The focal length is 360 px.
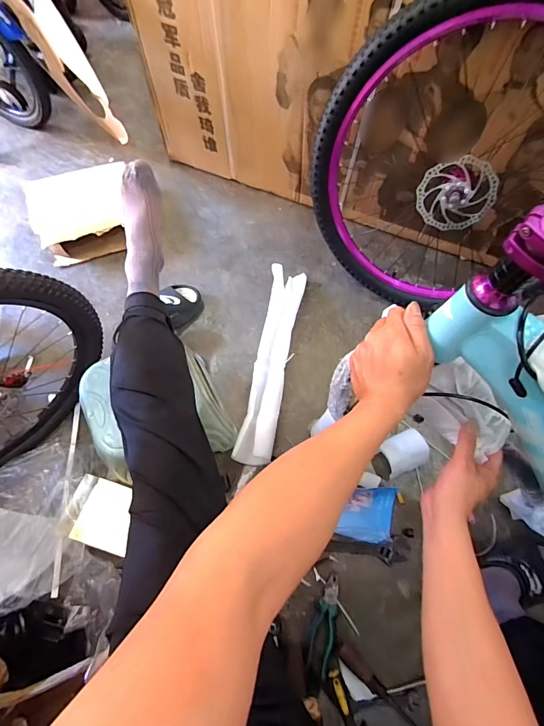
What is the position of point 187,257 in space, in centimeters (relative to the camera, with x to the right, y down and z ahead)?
(-25.7, -32.0, 110.0)

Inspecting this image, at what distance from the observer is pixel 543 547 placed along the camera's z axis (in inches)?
30.22

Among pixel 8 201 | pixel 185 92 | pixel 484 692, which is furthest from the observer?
pixel 8 201

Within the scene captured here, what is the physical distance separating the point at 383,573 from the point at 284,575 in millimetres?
635

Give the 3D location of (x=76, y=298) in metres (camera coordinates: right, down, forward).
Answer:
(-0.366, -0.120, 0.676)

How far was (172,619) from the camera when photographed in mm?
208

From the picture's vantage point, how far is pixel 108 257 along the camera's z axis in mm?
1118

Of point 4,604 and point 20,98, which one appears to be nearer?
point 4,604

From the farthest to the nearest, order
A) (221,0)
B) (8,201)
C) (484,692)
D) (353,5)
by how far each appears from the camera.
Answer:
(8,201)
(221,0)
(353,5)
(484,692)

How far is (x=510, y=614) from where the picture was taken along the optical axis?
0.643 m

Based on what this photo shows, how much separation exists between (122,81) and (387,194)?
3.878 ft

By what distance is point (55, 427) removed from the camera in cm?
88.5

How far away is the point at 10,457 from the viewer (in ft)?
2.640

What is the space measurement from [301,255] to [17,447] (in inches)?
35.22

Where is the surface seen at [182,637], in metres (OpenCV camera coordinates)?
(-0.050, 0.151, 0.200)

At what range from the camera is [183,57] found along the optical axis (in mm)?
932

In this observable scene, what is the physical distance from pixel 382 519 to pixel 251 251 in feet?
2.677

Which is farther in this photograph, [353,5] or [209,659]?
[353,5]

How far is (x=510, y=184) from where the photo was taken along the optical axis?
32.69 inches

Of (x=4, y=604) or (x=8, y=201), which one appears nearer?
(x=4, y=604)

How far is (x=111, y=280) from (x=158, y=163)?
482 mm

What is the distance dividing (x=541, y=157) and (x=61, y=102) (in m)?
1.628

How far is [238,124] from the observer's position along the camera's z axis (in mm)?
1007
